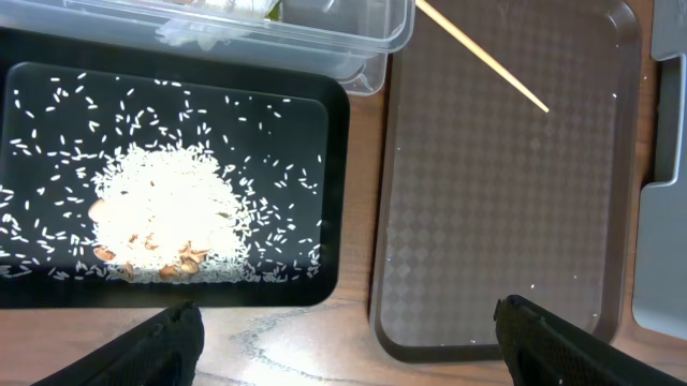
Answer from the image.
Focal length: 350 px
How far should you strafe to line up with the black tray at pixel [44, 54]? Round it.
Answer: left: 22 centimetres
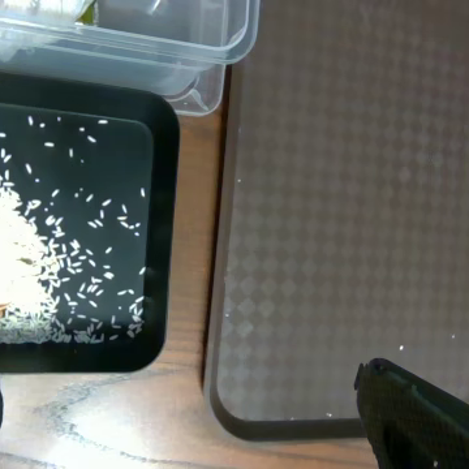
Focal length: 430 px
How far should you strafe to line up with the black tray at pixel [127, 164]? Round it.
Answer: left: 4 centimetres
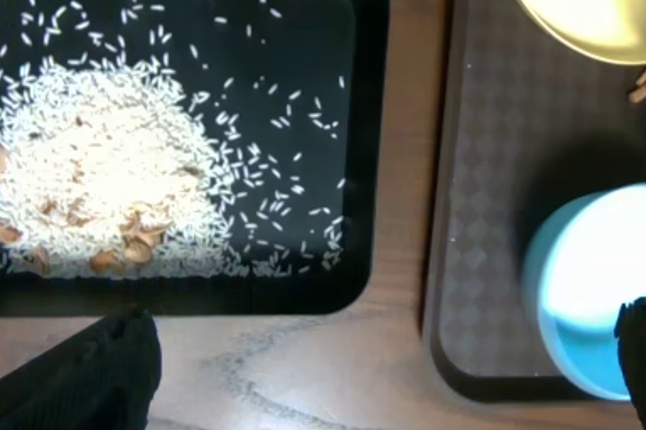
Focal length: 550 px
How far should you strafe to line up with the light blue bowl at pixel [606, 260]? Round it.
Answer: right: 14 centimetres
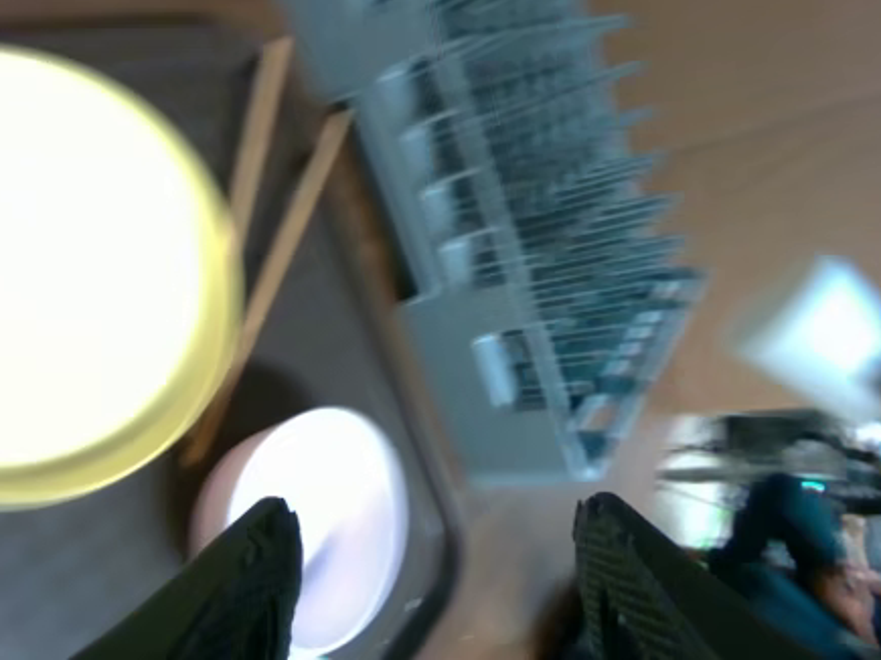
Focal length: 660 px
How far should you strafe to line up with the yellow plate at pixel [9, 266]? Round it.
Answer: left: 18 centimetres
